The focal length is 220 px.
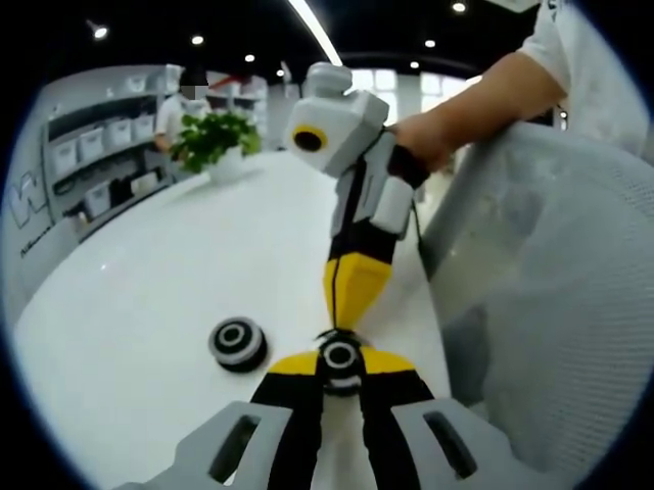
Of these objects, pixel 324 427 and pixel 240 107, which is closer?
pixel 324 427

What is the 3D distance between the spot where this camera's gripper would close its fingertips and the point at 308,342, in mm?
46

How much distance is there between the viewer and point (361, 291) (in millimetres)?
125

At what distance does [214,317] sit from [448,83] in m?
5.830

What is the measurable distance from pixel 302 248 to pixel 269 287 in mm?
78

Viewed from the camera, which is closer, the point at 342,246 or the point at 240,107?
the point at 342,246

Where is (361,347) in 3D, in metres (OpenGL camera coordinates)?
(0.015, -0.055, -0.114)

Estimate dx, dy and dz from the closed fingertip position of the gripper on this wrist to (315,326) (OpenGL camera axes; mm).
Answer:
(-19, -2, -52)

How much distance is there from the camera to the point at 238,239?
307 millimetres

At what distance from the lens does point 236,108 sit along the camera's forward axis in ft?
9.511

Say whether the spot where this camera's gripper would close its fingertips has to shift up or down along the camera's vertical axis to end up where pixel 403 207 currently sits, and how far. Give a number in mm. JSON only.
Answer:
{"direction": "up", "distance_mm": 84}

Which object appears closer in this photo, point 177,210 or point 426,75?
point 177,210

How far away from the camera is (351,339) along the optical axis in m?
0.133

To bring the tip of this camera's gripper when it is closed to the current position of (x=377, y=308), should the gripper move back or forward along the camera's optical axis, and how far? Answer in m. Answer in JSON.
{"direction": "forward", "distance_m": 0.064}

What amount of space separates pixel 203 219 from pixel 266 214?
0.151 metres

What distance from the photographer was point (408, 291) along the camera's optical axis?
0.638 ft

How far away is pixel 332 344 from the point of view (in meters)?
0.127

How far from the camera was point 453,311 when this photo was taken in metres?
0.184

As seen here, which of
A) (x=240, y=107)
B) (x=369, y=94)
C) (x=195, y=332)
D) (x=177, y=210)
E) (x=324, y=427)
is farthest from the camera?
(x=240, y=107)

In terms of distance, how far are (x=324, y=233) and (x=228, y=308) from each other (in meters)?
0.167

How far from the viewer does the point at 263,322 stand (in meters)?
0.172

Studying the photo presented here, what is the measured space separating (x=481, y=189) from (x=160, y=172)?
301.5cm

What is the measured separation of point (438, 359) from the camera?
0.129m

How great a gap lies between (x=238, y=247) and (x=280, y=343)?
17.8cm

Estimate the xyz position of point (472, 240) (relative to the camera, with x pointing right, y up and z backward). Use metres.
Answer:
(0.144, 0.011, -0.193)

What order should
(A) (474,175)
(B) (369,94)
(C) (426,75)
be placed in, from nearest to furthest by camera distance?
(B) (369,94) → (A) (474,175) → (C) (426,75)

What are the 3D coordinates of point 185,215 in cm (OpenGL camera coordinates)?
(-36.5, 8.6, -43.9)
